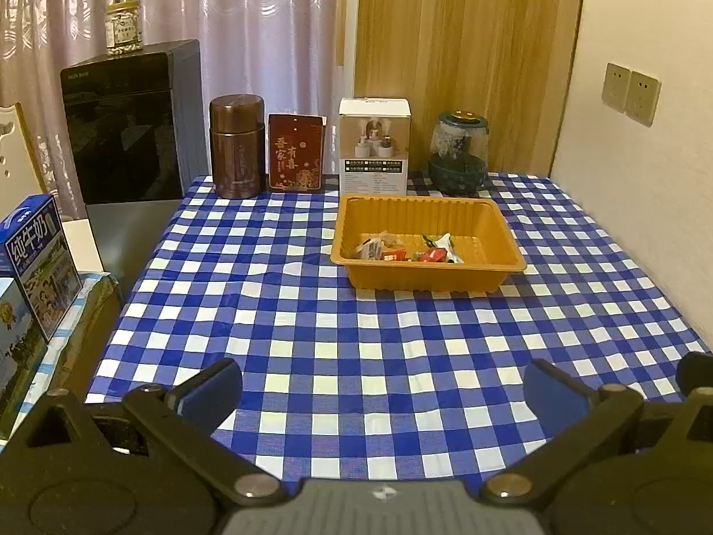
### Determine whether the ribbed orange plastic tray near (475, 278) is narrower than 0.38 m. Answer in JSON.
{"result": true}

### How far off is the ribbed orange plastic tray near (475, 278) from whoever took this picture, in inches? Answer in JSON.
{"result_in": 24.0}

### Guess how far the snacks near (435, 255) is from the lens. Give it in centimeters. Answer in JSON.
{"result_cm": 63.5}

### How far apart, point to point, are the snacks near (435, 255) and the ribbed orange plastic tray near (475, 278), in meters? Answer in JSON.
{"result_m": 0.069}

